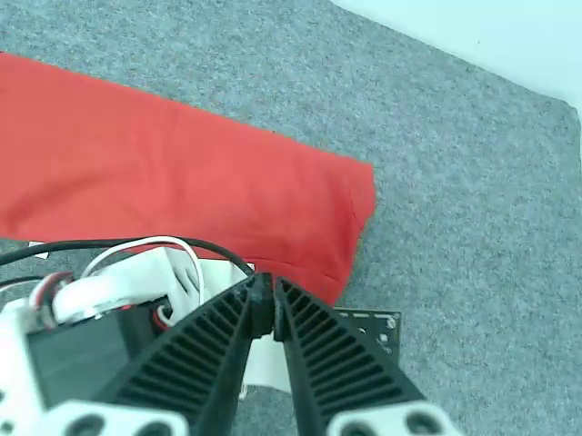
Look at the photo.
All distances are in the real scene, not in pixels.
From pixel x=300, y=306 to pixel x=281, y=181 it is 10.9 inches.
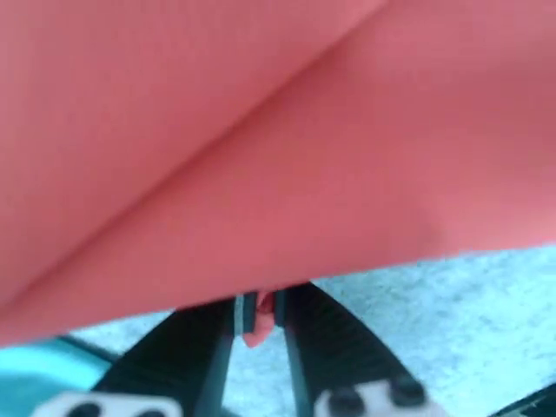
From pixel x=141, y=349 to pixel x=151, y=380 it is 0.5 inches.
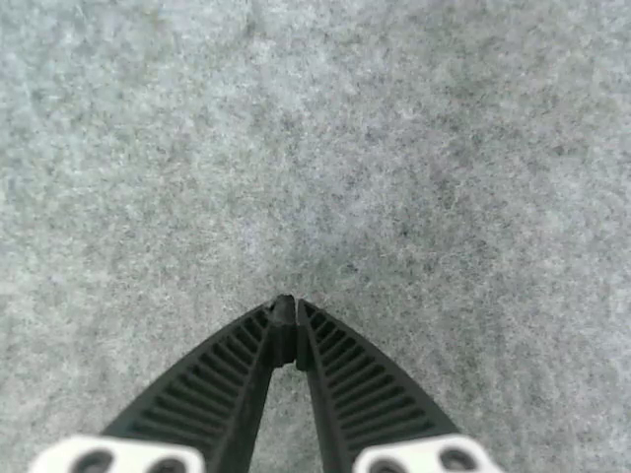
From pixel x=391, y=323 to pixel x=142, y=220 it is 3.7 inches.
